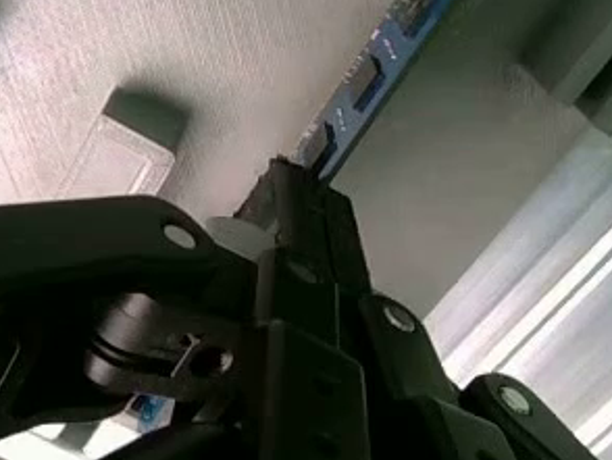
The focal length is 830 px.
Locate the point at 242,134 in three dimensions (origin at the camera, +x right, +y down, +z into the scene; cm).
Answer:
(-1.4, -2.0, 17.7)

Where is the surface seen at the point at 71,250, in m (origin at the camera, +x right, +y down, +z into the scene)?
(-0.029, 0.003, 0.100)

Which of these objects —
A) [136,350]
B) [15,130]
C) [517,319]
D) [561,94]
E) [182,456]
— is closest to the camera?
[182,456]

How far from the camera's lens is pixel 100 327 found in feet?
0.354

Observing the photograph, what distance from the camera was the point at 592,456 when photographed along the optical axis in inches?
4.72

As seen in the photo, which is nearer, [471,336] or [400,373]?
[400,373]

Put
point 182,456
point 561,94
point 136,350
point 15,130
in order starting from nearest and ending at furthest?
point 182,456
point 136,350
point 561,94
point 15,130

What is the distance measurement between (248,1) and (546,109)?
0.216 ft

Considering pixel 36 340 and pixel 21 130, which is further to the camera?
pixel 21 130

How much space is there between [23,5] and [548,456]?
126mm

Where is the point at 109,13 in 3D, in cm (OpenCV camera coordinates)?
(-3.9, -4.3, 16.3)

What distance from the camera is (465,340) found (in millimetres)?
212

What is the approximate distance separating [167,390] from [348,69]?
0.279ft

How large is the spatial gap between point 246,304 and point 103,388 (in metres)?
0.023

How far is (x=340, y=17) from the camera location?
0.546 feet

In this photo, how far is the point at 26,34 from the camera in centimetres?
16.4

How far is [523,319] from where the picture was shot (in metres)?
0.210

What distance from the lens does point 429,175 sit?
0.184 meters

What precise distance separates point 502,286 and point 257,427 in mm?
130

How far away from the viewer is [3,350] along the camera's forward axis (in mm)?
95

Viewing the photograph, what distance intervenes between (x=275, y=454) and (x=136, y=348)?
3.5cm

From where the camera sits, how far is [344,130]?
15.9 cm

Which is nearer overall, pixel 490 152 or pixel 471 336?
pixel 490 152
